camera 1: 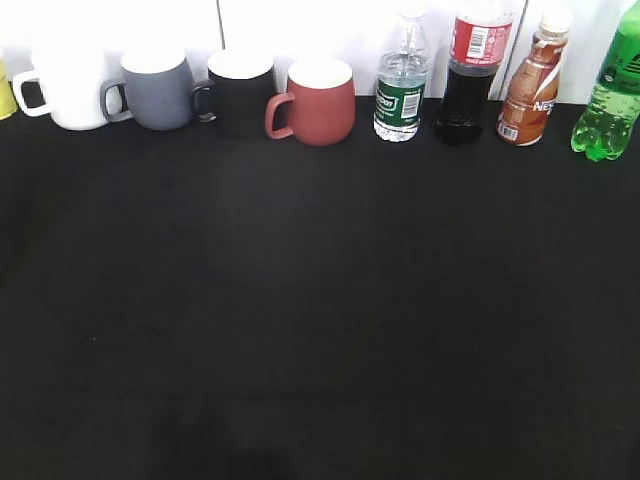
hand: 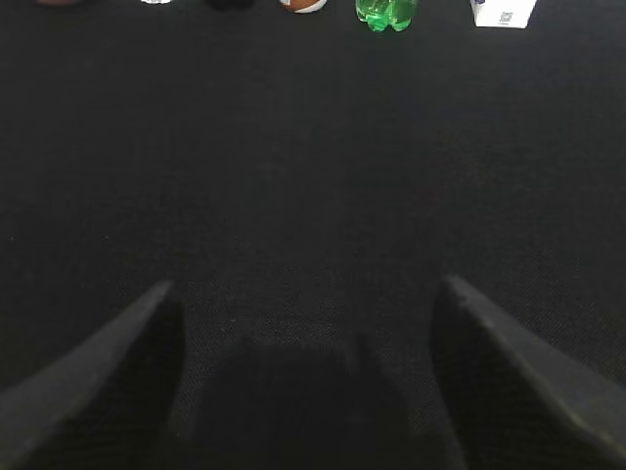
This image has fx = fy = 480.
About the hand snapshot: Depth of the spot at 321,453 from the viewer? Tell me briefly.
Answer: The depth at the spot at 321,453 is 17.5 cm.
